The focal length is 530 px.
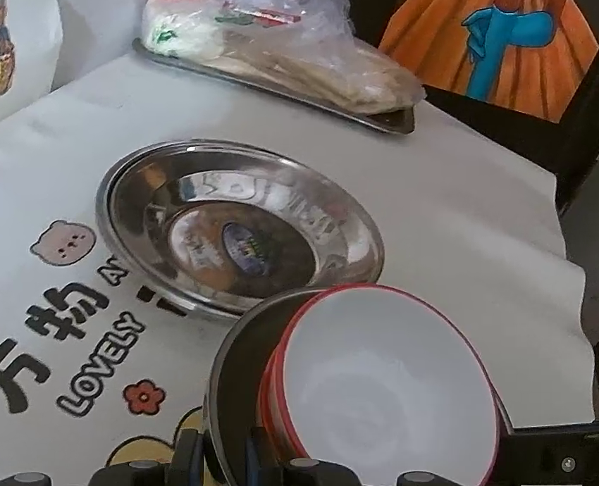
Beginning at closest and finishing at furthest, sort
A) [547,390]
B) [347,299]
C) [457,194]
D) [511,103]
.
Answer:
1. [347,299]
2. [547,390]
3. [457,194]
4. [511,103]

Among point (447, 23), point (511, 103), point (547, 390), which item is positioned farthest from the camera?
point (511, 103)

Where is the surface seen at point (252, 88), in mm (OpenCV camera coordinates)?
(-46, -164, 540)

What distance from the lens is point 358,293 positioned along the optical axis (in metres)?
0.189

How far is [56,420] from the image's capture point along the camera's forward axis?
20.4 cm

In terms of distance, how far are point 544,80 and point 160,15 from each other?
1013 mm

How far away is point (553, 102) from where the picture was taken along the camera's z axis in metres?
1.227

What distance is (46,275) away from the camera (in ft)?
0.875

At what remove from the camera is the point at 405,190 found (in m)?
0.467

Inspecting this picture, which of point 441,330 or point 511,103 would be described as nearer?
point 441,330

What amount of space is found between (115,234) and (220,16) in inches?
13.00

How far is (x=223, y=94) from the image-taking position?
20.02 inches

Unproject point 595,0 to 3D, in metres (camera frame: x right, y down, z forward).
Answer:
(0.734, -0.609, 1.036)

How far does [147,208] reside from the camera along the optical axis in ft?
0.990

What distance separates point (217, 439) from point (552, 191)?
579 millimetres

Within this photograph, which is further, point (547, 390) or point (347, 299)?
point (547, 390)

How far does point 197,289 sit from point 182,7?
1.216 feet

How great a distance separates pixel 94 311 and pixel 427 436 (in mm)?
178

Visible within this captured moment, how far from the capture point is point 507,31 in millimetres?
1037

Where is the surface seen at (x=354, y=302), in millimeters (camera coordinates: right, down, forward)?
(20, 21, 189)

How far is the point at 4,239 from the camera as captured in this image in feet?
0.910

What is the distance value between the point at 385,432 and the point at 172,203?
7.97 inches

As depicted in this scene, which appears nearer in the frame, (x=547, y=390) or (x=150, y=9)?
(x=547, y=390)
